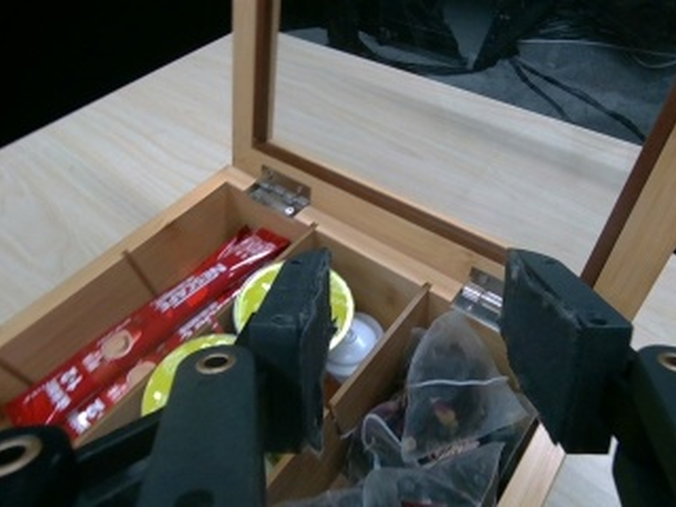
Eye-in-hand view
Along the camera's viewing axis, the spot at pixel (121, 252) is 0.25 m out.
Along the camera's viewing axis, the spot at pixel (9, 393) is 0.23 m out.
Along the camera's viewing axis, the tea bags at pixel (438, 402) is 0.18 m out.
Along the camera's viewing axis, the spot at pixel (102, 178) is 0.42 m out.
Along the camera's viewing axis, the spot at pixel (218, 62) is 0.54 m out.
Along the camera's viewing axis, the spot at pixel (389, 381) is 0.21 m out.
